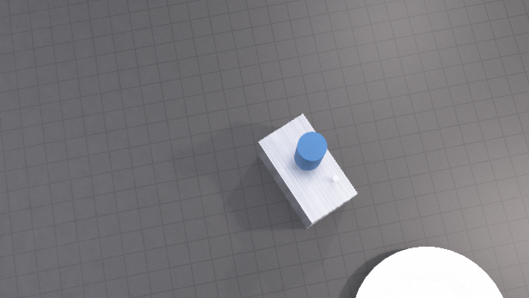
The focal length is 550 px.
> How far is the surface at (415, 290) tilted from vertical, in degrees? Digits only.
90
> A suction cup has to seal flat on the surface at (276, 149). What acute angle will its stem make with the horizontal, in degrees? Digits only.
90
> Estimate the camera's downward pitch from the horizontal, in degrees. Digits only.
78
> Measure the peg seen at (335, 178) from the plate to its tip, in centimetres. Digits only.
0.9
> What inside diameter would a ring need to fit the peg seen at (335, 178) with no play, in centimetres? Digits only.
0.5
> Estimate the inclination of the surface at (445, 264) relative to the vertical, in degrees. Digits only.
68
